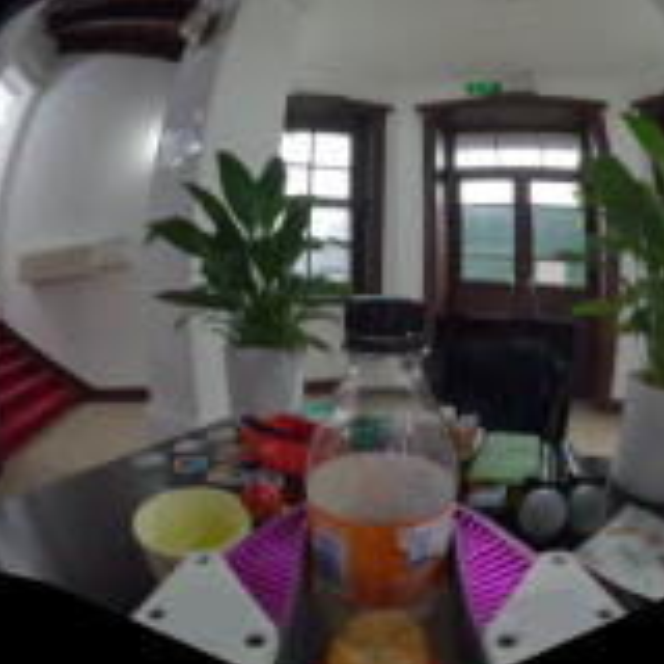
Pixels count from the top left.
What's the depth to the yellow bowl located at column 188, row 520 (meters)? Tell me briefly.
That's 0.26 m.
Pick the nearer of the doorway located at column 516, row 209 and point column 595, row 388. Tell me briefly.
Point column 595, row 388.
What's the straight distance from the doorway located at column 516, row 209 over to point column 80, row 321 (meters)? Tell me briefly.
~4.36 m
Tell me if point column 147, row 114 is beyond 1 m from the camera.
yes
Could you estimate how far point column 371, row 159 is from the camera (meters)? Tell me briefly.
It's roughly 3.43 m from the lens.
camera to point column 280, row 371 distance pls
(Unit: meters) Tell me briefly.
Maybe 0.63 m.
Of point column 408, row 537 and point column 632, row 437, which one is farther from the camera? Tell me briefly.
That would be point column 632, row 437.
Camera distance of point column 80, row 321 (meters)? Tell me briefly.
It's 2.85 m away.
